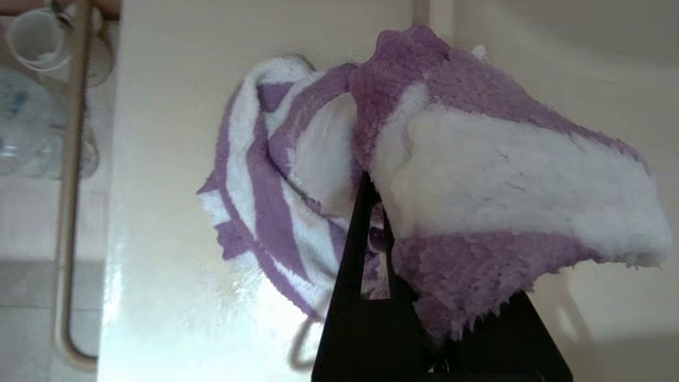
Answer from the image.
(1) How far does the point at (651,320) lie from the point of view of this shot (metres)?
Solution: 0.346 metres
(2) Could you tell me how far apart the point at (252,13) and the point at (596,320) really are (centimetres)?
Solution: 37.1 centimetres
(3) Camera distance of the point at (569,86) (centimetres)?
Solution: 36.3 centimetres
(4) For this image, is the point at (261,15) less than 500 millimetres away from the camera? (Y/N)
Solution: Y
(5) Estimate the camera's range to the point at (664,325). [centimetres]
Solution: 34.5 centimetres
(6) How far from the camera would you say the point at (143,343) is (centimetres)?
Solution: 31.4 centimetres
